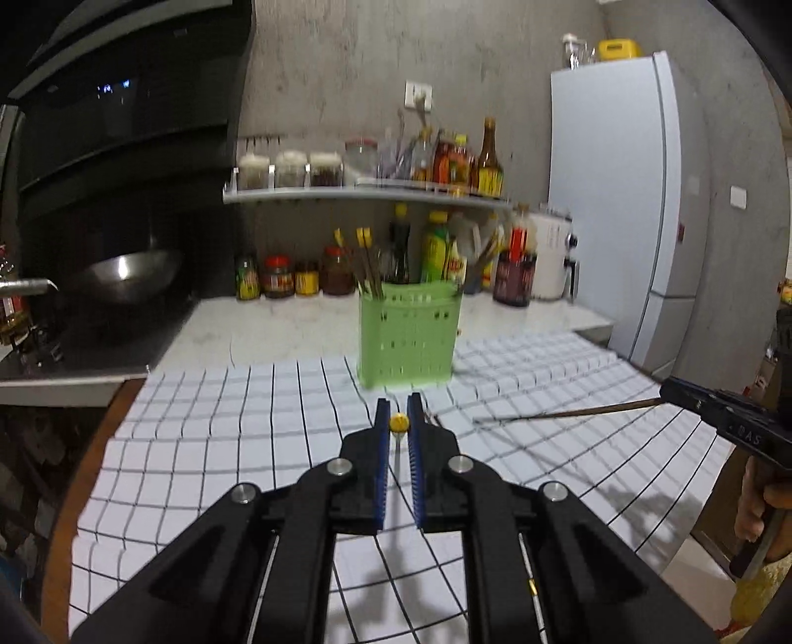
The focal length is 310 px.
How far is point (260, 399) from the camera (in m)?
0.376
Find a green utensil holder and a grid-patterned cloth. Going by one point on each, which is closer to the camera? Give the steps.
Green utensil holder: pixel (407, 334), depth ≈ 40.2 cm
Grid-patterned cloth: pixel (208, 435), depth ≈ 29.2 cm
Comparison: 29.2 < 40.2
Answer: grid-patterned cloth
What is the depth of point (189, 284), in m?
0.708
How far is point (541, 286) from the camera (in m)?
0.881
